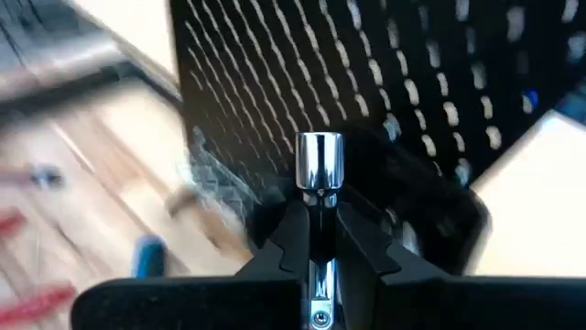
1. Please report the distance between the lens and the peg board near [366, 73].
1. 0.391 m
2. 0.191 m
2. 0.191 m
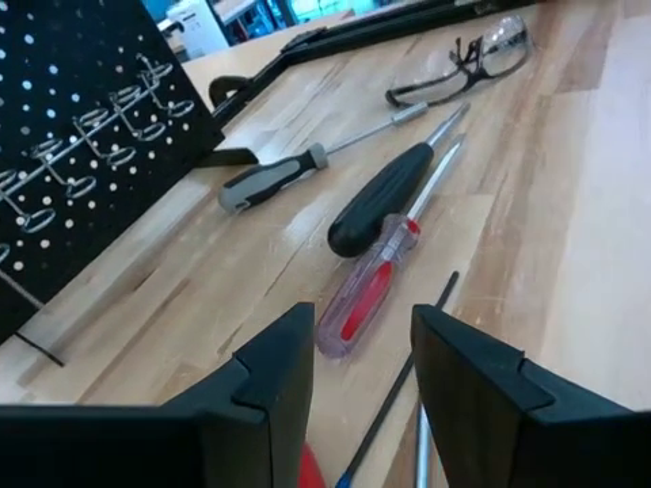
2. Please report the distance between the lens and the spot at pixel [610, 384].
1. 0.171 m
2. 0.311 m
1. 0.171 m
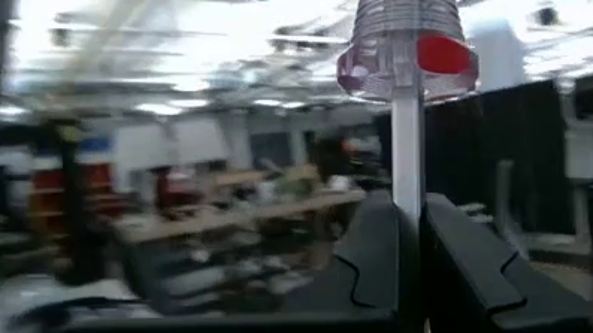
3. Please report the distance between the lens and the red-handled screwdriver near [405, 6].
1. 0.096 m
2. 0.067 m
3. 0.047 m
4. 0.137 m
1. 0.096 m
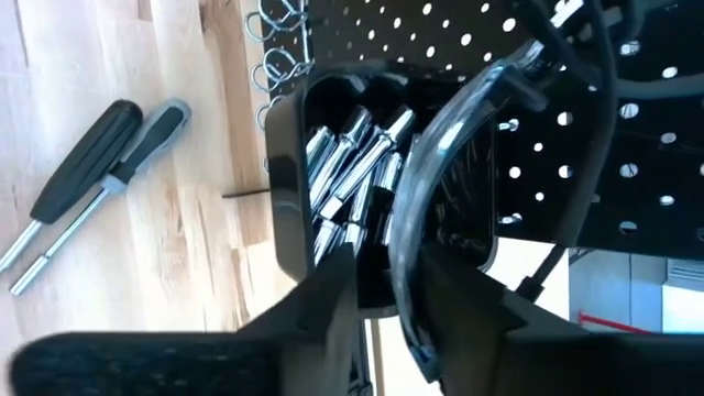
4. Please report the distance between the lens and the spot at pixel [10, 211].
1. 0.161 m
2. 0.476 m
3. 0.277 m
3. 0.277 m
